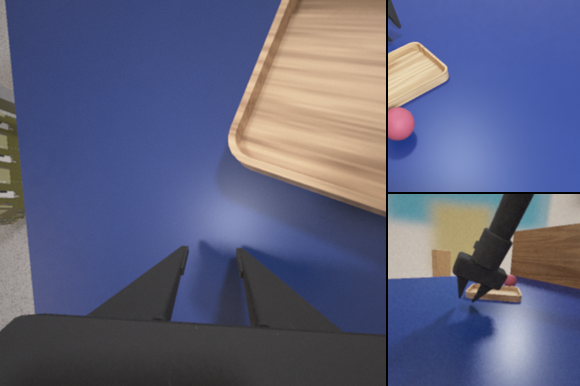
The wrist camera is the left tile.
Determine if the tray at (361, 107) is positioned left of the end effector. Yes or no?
no
